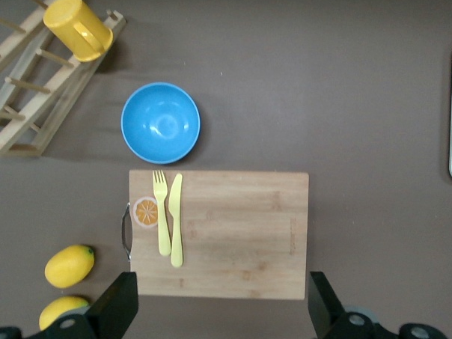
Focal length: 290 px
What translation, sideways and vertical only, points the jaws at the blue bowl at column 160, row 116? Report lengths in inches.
5.4 to the left, 4.9 up
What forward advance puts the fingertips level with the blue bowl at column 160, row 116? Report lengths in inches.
14.6
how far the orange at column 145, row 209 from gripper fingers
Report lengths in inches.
15.9
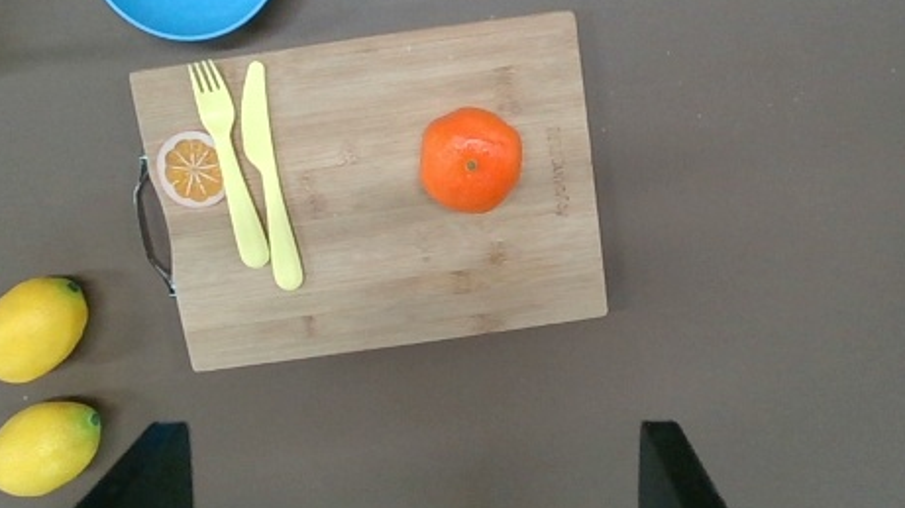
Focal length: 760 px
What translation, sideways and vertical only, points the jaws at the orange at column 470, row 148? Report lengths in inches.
0.5 to the right, 1.3 up
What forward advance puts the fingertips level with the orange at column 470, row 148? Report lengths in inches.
13.9
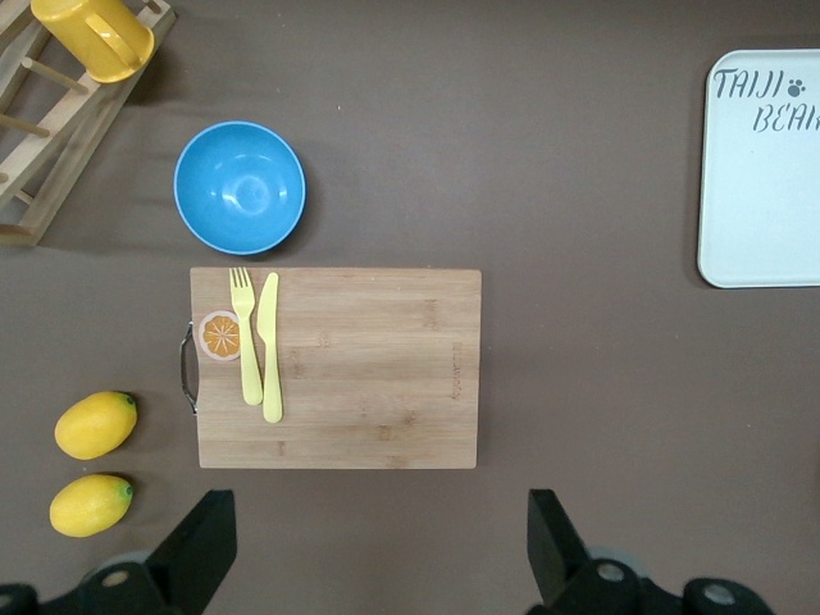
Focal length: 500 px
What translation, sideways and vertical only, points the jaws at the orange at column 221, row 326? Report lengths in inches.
8.2 to the left, 0.5 up
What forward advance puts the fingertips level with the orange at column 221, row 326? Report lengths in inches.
15.7
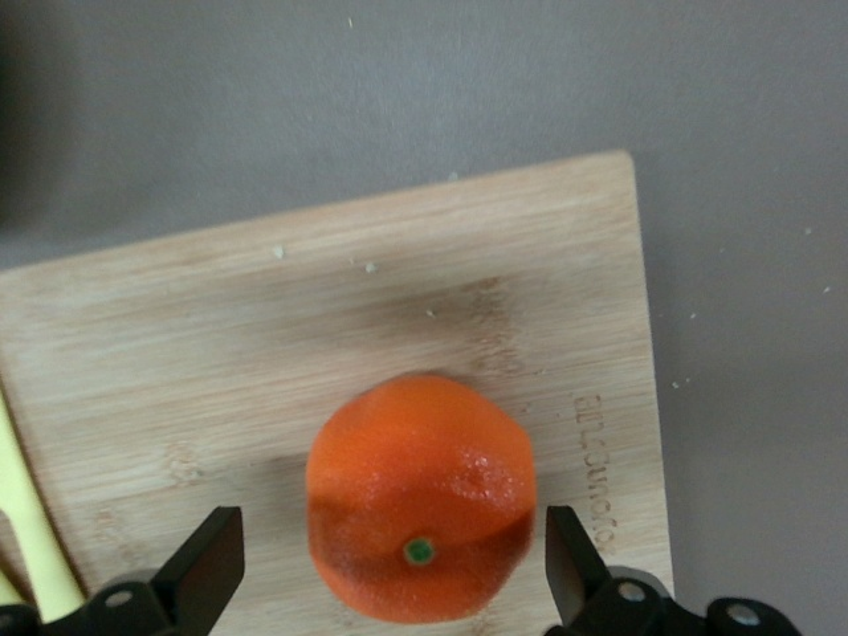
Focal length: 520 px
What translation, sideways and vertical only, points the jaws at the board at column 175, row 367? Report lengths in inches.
3.1 to the left, 1.8 up
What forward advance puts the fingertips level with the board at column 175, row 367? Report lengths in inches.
0.8
